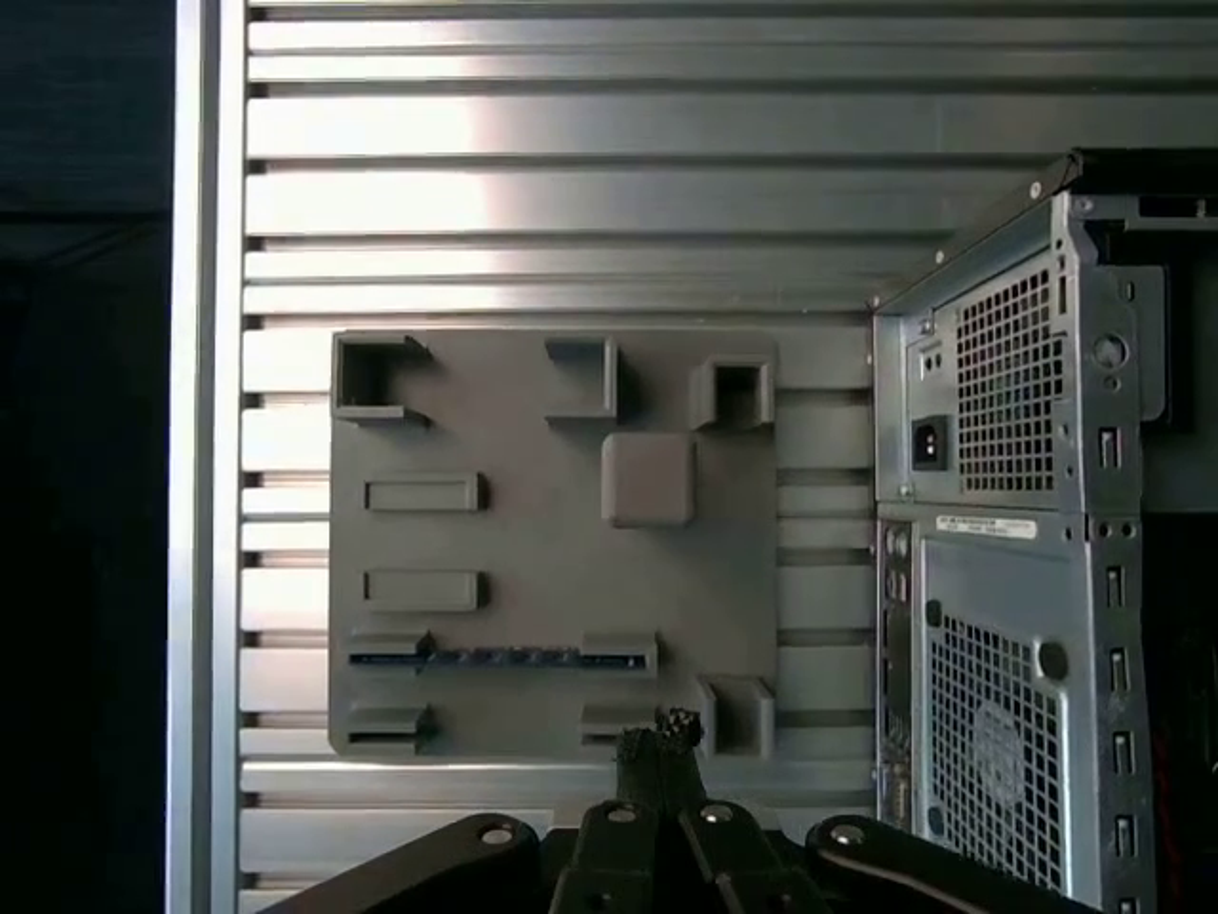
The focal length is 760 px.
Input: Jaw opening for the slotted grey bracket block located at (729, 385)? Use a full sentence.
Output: The width across the slotted grey bracket block located at (729, 385) works out to 3.6 cm.
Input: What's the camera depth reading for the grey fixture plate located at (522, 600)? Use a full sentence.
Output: From the lens, the grey fixture plate located at (522, 600) is about 36.6 cm away.
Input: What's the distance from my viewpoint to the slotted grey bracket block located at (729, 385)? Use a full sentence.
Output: The picture puts the slotted grey bracket block located at (729, 385) at a depth of 35.2 cm.
